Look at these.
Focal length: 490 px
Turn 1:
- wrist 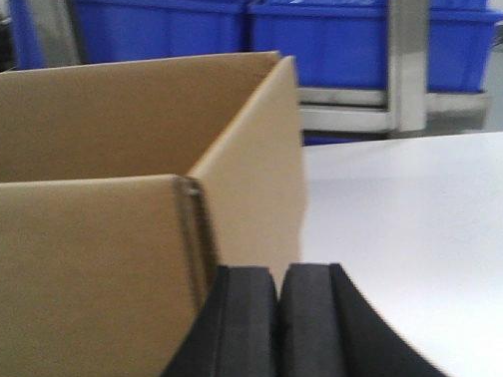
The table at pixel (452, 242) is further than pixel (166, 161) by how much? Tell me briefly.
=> That's about 4.4 inches.
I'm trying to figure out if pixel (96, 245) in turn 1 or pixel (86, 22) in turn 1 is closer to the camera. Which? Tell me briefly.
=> Pixel (96, 245) in turn 1.
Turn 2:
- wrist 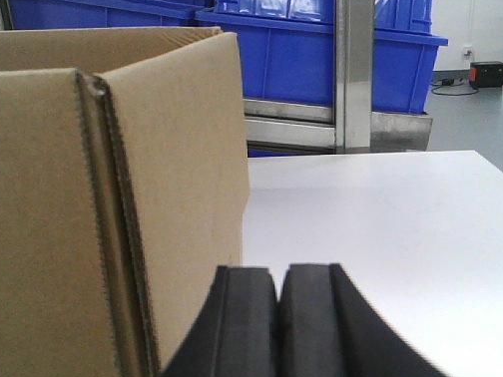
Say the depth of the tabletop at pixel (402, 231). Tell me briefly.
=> Depth: 23.3 inches.
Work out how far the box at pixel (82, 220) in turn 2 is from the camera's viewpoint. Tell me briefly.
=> About 6.3 inches.
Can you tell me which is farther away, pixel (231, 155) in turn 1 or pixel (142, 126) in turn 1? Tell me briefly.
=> My answer is pixel (142, 126) in turn 1.
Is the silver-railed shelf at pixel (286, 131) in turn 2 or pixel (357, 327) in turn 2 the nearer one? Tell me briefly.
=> Pixel (357, 327) in turn 2 is closest.
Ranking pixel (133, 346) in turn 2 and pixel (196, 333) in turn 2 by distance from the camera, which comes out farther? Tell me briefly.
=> Pixel (133, 346) in turn 2 is the farther one.
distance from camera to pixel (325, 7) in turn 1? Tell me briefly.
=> About 33.1 inches from the camera.
